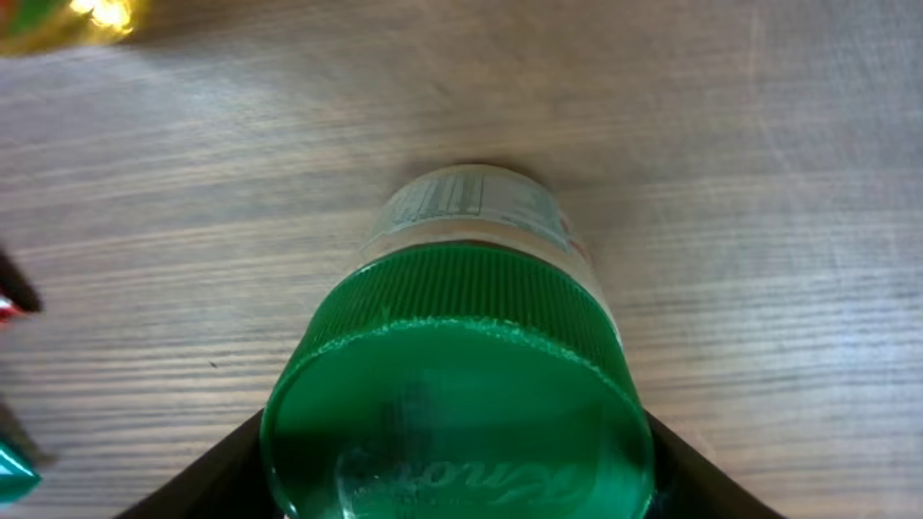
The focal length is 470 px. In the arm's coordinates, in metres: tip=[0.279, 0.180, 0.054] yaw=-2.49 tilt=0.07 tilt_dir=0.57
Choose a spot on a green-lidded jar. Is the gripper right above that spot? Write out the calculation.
Green-lidded jar: pixel (453, 408)
Spot straight below the gripper: (472, 280)
Error right in the picture ~ 0.001 m
Error up in the picture ~ 0.022 m (as if seen from straight overhead; perspective puts the point's pixel below the landing spot)
Picture right, in the arm's axes = (cos(yaw), sin(yaw)) = (cos(-2.49), sin(-2.49)) = (-0.795, -0.606)
Picture up, in the arm's axes = (-sin(yaw), cos(yaw)) = (0.606, -0.795)
Move = error right * picture right + error up * picture up = 0.001 * (-0.795, -0.606) + 0.022 * (0.606, -0.795) = (0.013, -0.018) m
Target = tip + move = (0.279, 0.180) + (0.013, -0.018) = (0.292, 0.162) m
Length of the move = sqrt(0.013**2 + (-0.018)**2) = 0.022 m
Lined up (within 0.02 m)? 0.022 >= 0.02, so no
